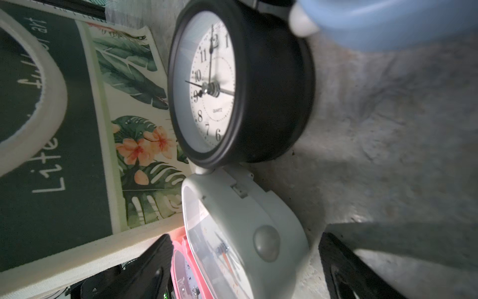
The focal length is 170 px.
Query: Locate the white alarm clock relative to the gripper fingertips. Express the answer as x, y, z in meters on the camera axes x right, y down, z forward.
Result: (-0.001, -0.014, -0.013)
